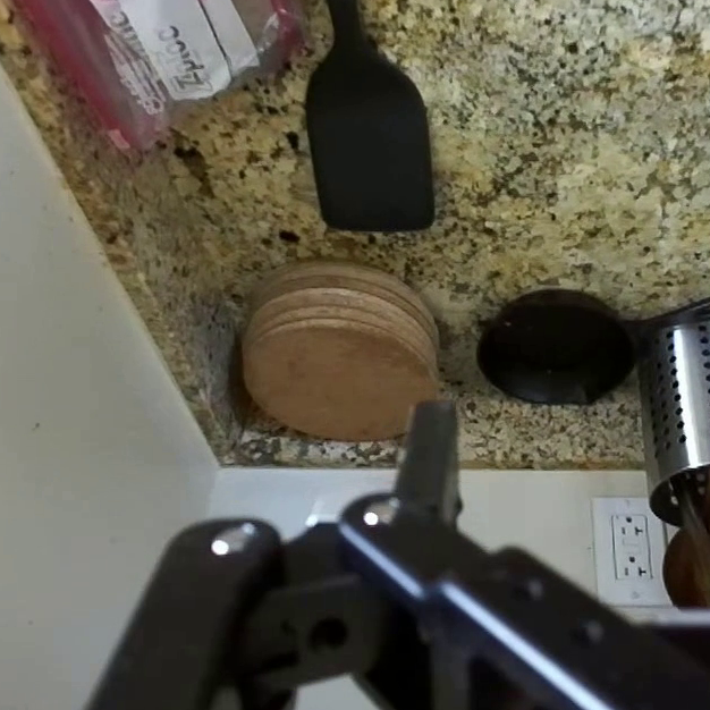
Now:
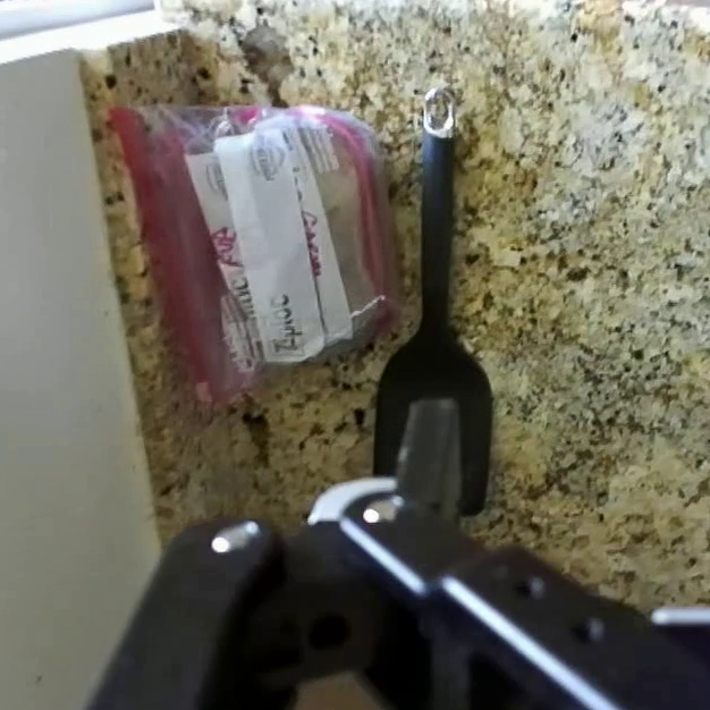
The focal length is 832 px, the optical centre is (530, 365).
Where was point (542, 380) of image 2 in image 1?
[475, 85]
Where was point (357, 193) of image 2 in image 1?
out of view
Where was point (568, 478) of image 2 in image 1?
[516, 182]
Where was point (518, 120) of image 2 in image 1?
out of view
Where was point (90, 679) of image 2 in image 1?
[90, 418]
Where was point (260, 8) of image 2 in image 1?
out of view
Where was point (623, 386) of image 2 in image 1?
[560, 83]
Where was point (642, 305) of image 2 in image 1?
out of view
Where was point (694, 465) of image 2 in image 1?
[641, 158]
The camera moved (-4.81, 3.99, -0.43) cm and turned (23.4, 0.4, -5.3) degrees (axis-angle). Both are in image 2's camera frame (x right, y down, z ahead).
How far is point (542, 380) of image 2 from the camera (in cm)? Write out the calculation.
Match in image 1: (475, 85)
Lens distortion: small
With the camera's turn undone = (475, 85) rotated by (-23.4, -0.4, 5.3) degrees = (481, 430)
Disparity in x = 481 - 542 = -61 px
Pixels from centre = 481 - 530 = -49 px
Depth = (focal length * move right - pixels from centre * move ahead) / disparity = (832 * (-4.81) - (-49) * (-0.43)) / (-61) = (-4001.92 - 21.07) / (-61) = -4022.99 / (-61) = 66.0 cm
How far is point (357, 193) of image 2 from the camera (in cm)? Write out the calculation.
Match in image 1: out of view, so can't triangulate
Estimated depth ≈ 56.2 cm
